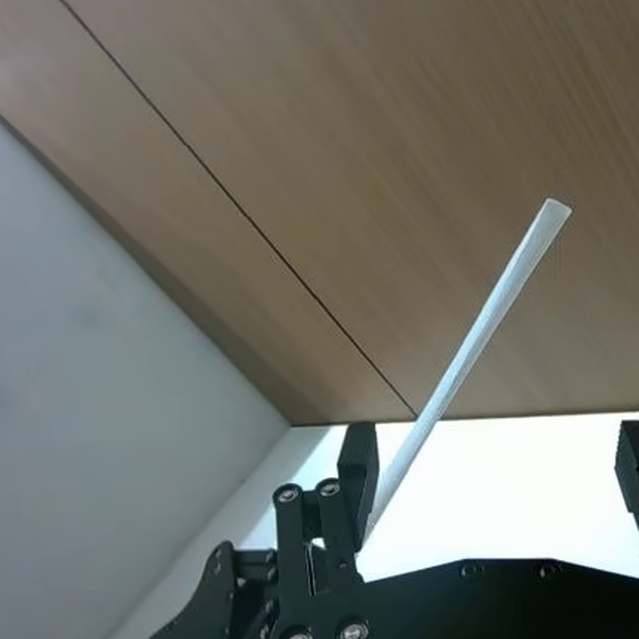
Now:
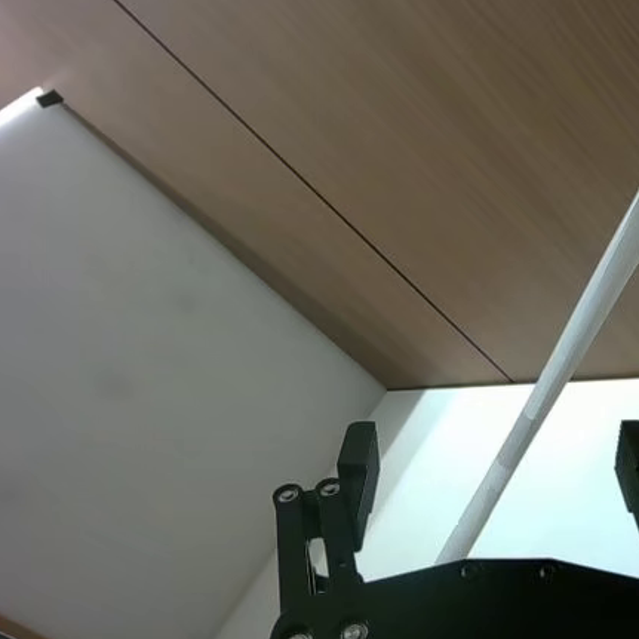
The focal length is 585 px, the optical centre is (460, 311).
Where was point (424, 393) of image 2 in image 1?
[330, 430]
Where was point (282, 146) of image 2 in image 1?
[220, 169]
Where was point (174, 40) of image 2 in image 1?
[126, 56]
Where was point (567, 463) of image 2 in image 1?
[465, 492]
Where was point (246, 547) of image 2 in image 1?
[120, 583]
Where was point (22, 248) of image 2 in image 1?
out of view
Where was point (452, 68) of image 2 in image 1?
[394, 117]
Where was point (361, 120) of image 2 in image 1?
[303, 153]
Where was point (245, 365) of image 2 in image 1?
[144, 387]
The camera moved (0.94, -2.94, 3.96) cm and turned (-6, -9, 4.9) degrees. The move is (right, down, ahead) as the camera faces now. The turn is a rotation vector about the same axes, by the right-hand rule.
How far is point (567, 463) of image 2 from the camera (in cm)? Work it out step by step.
Match in image 1: (465, 492)
Lens distortion: small
Corrected for the turn = (465, 492) rotated by (6, 9, -4.9) degrees = (569, 424)
Disparity in y = 424 − 463 = -39 px
Pixels from centre = 424 − 311 = 113 px
Depth = (focal length × move down − pixels from centre × move ahead) ÷ disparity = (585 × (-2.94) − 113 × 3.96) ÷ (-39) = (-1719.9 − 447.48) ÷ (-39) = -2167.38 ÷ (-39) = 55.6 cm
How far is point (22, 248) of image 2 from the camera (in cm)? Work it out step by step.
Match in image 1: out of view, so can't triangulate
Estimated depth ≈ 75.1 cm
